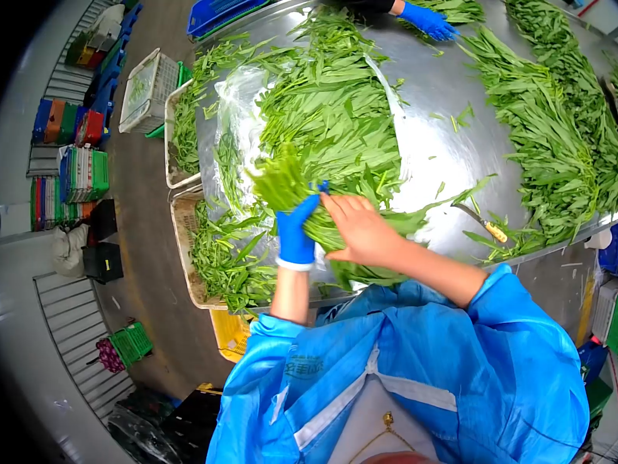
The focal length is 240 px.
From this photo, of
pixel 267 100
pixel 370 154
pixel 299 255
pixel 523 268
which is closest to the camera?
pixel 299 255

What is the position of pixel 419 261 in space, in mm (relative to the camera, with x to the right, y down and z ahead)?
(164, 44, 325)

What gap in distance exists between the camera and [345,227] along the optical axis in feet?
1.226

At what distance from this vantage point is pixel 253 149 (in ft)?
2.267

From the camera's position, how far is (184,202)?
42.64 inches

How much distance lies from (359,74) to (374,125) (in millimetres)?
166

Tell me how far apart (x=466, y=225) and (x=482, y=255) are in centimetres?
11.4

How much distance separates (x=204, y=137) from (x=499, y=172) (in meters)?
0.944

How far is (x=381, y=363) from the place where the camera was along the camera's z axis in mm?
206

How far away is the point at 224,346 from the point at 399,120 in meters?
1.598

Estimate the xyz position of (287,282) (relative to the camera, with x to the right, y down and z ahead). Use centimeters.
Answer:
(-3.6, 8.4, 39.4)

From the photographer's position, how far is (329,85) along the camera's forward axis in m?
0.565

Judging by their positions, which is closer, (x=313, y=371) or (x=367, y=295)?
(x=313, y=371)

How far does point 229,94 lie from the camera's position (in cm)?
68.9

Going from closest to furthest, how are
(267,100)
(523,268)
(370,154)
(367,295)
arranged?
(367,295) → (370,154) → (267,100) → (523,268)

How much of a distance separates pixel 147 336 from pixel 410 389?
267.4 cm

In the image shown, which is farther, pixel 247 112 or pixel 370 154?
pixel 247 112

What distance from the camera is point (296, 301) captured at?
0.396m

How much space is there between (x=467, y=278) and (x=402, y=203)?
32.4cm

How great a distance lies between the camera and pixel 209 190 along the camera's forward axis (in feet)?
2.454

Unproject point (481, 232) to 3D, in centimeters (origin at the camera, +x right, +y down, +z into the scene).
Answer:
(47.6, 0.0, 53.1)

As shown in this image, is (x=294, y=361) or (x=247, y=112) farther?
(x=247, y=112)

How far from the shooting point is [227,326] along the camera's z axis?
4.680ft
